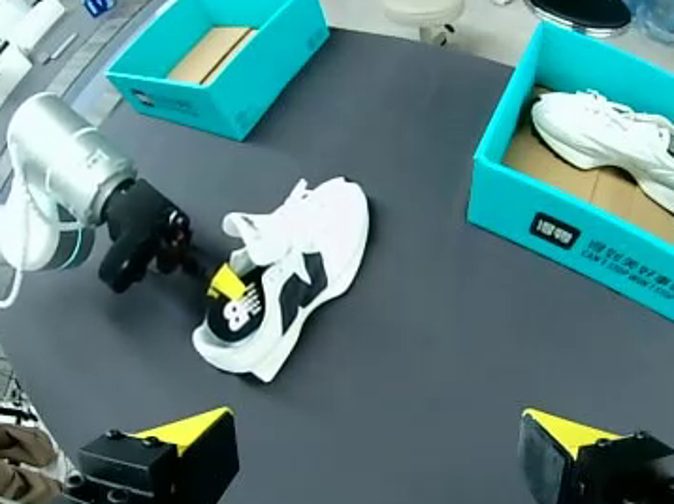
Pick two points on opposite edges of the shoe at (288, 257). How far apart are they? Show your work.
Physical span ≈ 25.3 cm
Edge pixels: (256, 378), (308, 186)
Span in pixels = sqrt((308 - 256)^2 + (378 - 186)^2) = 199 px
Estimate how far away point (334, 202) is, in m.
0.499
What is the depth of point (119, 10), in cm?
104.5
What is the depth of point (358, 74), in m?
0.643
